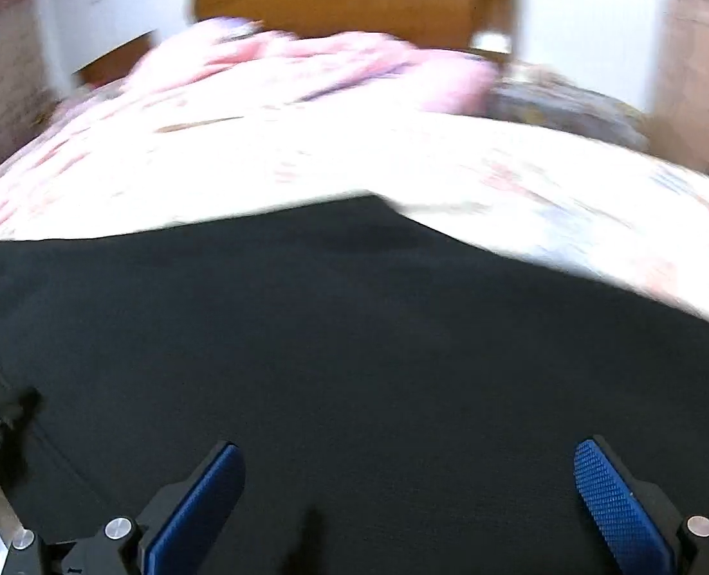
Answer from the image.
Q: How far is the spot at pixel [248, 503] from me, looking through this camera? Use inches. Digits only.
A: 5.7
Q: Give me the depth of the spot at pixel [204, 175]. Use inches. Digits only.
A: 16.7
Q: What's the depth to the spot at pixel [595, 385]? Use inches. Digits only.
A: 6.3
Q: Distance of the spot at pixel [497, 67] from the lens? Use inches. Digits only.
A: 50.8
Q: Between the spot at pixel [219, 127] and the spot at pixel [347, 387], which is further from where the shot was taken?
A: spot at pixel [219, 127]
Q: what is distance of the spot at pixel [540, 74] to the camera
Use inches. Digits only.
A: 51.9
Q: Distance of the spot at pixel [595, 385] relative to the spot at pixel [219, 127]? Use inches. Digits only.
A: 23.2
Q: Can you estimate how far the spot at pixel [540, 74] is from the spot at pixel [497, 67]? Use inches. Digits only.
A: 8.1
